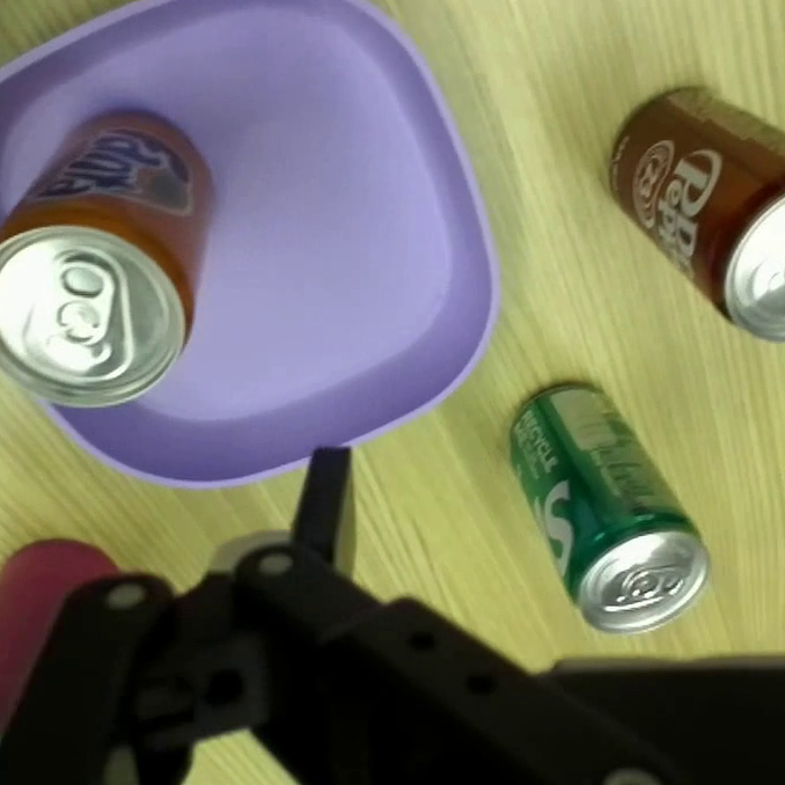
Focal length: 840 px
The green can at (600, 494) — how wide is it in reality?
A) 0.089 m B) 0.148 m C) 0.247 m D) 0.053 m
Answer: D)
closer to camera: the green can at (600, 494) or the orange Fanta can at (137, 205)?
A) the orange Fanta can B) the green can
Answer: A)
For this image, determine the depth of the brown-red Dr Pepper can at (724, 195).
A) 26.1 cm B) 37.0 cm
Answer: A)
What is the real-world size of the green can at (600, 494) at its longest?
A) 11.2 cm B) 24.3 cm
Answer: A)
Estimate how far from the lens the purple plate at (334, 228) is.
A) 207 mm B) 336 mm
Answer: B)
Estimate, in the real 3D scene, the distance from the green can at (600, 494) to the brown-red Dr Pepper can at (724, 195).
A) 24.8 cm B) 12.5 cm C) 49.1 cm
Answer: B)
